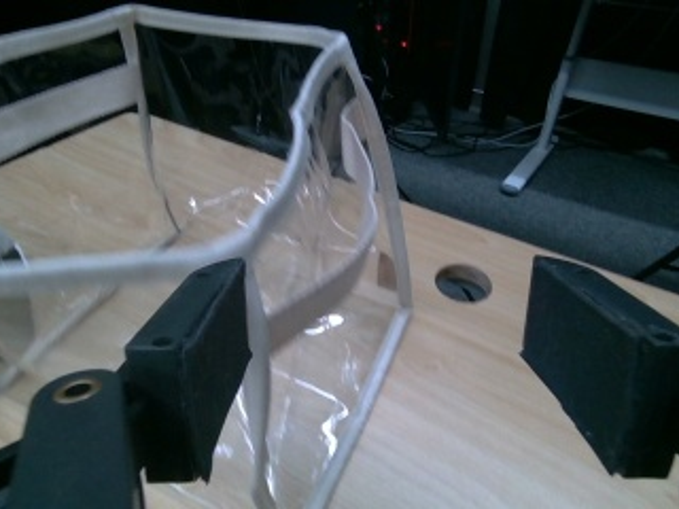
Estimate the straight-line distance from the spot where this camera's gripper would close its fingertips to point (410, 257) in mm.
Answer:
325

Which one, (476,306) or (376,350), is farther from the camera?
(476,306)

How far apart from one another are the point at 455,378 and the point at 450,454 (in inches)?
2.28

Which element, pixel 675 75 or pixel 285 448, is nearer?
pixel 285 448

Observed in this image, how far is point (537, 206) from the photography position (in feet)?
5.34

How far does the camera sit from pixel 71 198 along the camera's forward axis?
1.663 ft

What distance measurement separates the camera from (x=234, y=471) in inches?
10.99

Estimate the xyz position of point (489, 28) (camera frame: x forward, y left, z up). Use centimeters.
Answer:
(186.7, -61.3, 92.5)

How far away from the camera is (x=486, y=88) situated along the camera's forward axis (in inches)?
77.60

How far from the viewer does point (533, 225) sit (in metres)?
1.54

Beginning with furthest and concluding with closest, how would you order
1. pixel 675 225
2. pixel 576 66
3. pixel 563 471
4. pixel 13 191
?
pixel 576 66 > pixel 675 225 > pixel 13 191 > pixel 563 471

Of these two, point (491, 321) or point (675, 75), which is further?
point (675, 75)

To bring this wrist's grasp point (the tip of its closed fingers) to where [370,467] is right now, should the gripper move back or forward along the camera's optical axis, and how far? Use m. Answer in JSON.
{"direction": "forward", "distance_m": 0.173}

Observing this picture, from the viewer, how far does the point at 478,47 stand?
1921 millimetres

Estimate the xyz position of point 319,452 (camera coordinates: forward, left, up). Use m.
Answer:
(0.290, 0.013, -0.125)

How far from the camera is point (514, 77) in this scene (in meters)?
1.93

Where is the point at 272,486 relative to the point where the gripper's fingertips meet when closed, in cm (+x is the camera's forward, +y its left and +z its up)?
(16.2, 5.0, -13.2)

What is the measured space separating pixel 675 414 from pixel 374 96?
75.81 inches

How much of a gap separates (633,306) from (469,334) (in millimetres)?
300

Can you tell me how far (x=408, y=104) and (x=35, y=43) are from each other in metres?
1.94

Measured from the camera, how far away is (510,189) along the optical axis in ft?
5.49

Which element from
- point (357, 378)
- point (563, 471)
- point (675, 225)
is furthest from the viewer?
point (675, 225)

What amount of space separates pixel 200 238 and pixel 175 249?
1.02 inches

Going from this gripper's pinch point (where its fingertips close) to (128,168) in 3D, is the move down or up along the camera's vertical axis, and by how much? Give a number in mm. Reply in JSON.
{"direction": "up", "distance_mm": 110}

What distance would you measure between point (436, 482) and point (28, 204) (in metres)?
0.49

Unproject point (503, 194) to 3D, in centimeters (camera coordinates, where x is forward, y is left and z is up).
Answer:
(168.8, -60.6, 22.3)

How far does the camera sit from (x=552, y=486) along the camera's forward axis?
275 mm
